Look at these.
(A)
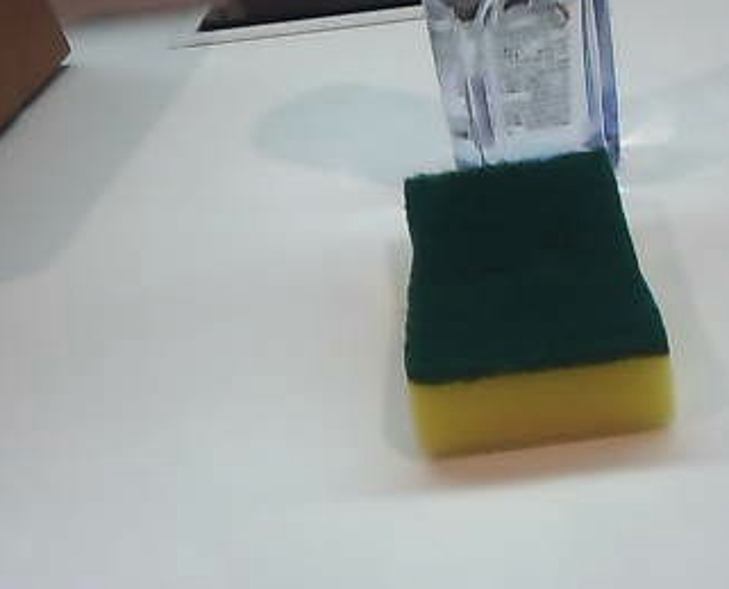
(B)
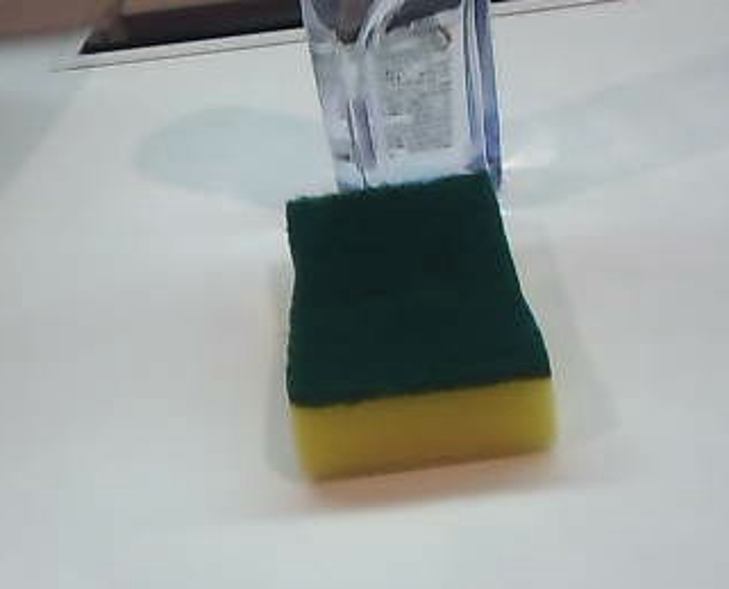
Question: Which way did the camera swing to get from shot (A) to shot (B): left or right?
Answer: right

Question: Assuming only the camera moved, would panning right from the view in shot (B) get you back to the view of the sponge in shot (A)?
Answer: no

